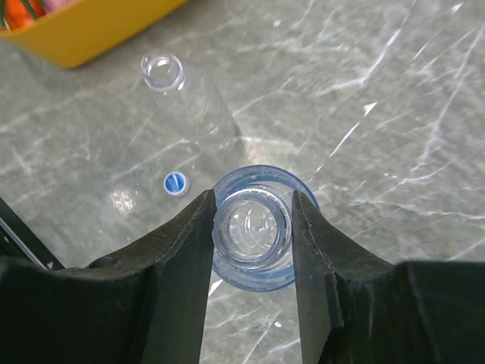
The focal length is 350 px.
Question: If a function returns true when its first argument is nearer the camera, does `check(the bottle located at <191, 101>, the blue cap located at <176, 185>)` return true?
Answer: yes

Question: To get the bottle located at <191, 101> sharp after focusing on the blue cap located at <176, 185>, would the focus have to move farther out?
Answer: no

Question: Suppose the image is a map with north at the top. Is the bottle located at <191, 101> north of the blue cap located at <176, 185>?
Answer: yes

